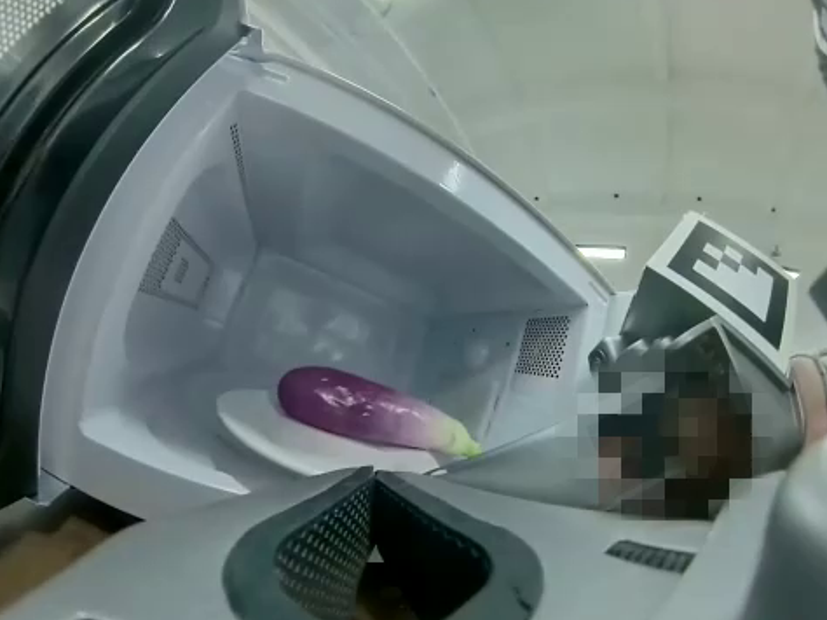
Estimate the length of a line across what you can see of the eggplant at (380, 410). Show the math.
Physical span ≈ 4.0 cm
Edge pixels: (371, 441), (387, 389)
Apparent span = √((387 − 371)² + (441 − 389)²) = 54 px
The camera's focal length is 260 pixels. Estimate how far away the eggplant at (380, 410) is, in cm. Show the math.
Depth = focal length × physical span / apparent span = 260 × 4.0 / 54 = 19.3 cm
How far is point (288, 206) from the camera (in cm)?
20.5
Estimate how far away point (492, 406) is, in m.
0.240
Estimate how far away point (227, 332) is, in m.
0.314
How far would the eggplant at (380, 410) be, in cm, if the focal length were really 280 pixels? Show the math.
Depth = focal length × physical span / apparent span = 280 × 4.0 / 54 = 20.7 cm
